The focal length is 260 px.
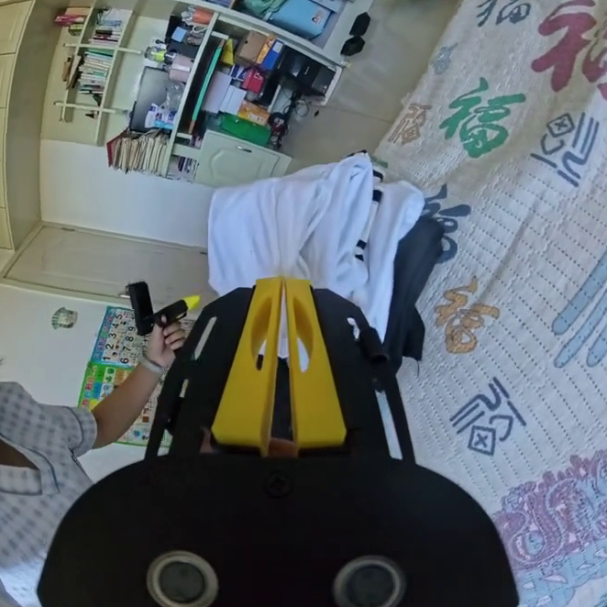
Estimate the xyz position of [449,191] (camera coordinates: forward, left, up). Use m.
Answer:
(0.235, -0.158, 0.115)

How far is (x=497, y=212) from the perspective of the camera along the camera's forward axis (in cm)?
19.2

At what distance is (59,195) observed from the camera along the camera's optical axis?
1.456 m

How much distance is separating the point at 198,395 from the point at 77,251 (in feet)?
7.912

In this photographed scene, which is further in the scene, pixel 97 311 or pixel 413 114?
pixel 97 311

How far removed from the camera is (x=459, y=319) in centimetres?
22.4

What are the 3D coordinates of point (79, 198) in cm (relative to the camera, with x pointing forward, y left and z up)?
(156.0, 190.9, 87.7)

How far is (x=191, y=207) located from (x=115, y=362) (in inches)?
56.10

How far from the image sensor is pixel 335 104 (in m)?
1.199

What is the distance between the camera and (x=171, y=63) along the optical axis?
1.021 metres

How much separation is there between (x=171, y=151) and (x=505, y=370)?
69.91 inches

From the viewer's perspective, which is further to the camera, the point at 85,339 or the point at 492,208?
the point at 85,339

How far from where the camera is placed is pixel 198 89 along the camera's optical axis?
1.140m

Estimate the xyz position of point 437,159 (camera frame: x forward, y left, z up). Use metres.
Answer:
(0.247, -0.158, 0.161)

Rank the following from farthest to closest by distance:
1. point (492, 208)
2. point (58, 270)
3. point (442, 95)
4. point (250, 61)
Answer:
point (58, 270) → point (250, 61) → point (442, 95) → point (492, 208)

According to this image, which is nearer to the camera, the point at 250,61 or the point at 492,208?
the point at 492,208

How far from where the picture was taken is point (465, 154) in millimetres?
215

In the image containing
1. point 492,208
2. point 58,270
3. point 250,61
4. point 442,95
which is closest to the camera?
point 492,208

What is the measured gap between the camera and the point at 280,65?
108.6cm

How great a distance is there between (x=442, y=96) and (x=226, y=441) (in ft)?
1.339

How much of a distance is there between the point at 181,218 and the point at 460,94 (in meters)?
2.303

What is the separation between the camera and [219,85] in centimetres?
122.3

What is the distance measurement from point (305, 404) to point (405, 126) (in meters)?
0.397
